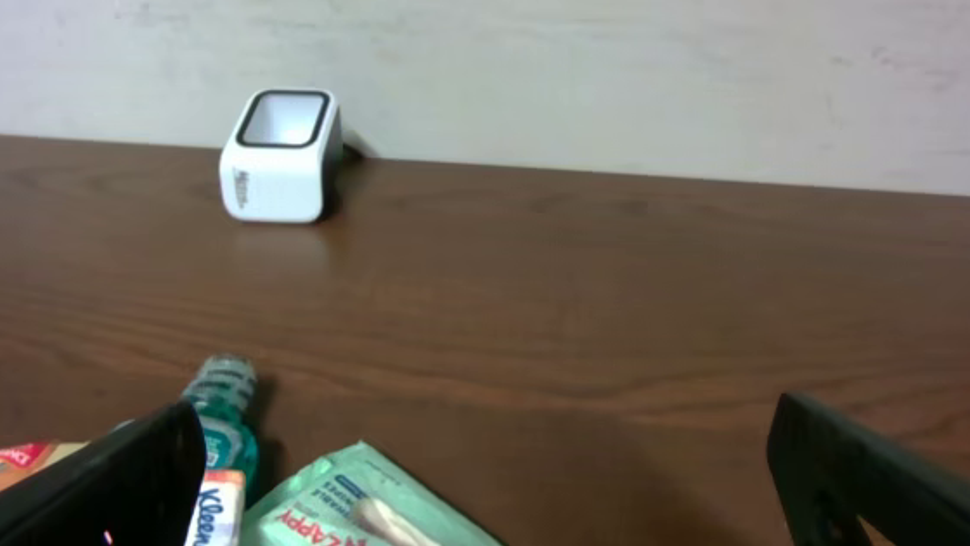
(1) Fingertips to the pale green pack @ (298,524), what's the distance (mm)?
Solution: 159mm
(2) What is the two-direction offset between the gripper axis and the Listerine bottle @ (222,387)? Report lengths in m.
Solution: 0.130m to the left; 0.113m down
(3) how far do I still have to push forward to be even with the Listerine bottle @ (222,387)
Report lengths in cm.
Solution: 15.7cm
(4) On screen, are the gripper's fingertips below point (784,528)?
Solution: no
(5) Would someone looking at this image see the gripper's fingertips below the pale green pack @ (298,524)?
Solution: no
